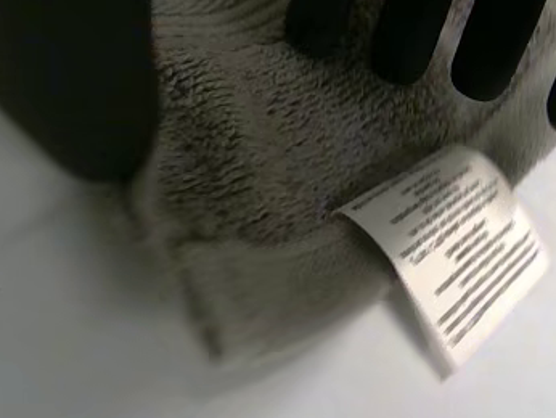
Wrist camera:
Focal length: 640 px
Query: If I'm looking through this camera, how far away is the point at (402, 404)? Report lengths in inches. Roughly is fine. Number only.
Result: 5
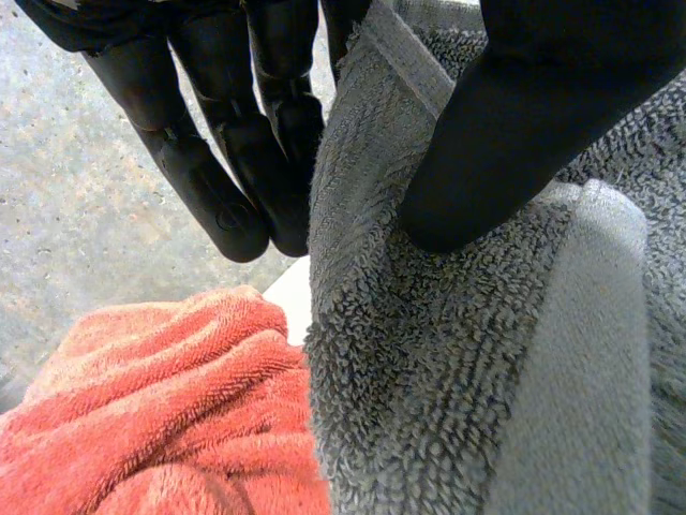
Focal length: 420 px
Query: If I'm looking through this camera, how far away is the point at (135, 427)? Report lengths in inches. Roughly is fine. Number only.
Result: 7
